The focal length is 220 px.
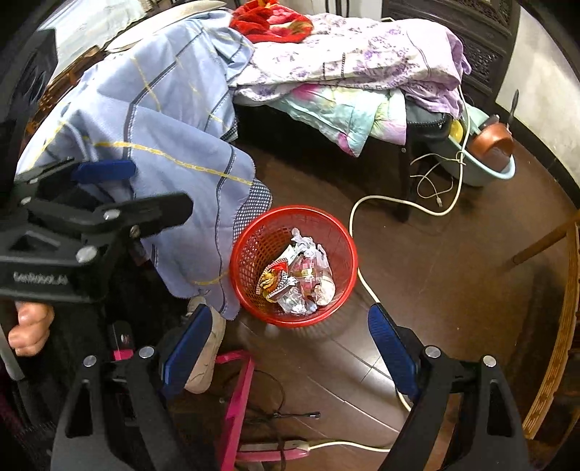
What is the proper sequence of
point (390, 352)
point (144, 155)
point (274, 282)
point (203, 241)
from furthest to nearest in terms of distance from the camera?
point (274, 282) > point (203, 241) > point (144, 155) > point (390, 352)

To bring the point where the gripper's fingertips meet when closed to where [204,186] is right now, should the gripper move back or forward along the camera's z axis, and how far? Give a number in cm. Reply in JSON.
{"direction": "forward", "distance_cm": 14.3}

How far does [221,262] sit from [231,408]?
8.62 inches

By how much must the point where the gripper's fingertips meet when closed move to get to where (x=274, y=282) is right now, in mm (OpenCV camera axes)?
(-31, 25, 260)

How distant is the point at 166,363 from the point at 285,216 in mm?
364

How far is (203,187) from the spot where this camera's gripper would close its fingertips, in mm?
214

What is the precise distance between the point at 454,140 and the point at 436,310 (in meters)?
0.464

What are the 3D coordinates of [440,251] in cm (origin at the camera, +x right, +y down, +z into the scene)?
(40.5, 1.2, 50.8)

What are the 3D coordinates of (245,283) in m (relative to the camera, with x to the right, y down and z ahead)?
(-0.082, 0.066, 0.393)

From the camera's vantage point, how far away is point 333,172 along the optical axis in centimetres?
63.6

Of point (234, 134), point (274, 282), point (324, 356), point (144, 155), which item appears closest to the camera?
point (144, 155)

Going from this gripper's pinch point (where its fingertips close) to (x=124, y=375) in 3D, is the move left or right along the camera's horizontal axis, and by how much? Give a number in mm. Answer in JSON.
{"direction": "left", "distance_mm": 61}

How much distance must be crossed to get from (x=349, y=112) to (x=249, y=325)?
49.8 centimetres

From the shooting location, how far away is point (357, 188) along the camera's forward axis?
606mm

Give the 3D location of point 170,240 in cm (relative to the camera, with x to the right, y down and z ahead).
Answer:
(-14.0, -0.8, 23.2)

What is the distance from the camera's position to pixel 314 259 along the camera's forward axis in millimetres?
436

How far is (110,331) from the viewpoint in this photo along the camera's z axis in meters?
0.145

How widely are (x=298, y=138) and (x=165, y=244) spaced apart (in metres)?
0.610

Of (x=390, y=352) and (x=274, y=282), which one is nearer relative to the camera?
(x=390, y=352)

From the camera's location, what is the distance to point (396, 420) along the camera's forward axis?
36.8 centimetres

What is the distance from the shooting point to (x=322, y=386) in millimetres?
428

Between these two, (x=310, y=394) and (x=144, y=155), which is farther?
(x=310, y=394)

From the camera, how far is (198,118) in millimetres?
352

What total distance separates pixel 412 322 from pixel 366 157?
504mm

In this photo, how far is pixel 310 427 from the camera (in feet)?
1.280

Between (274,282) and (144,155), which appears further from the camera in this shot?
(274,282)

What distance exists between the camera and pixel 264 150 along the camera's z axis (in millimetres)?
702
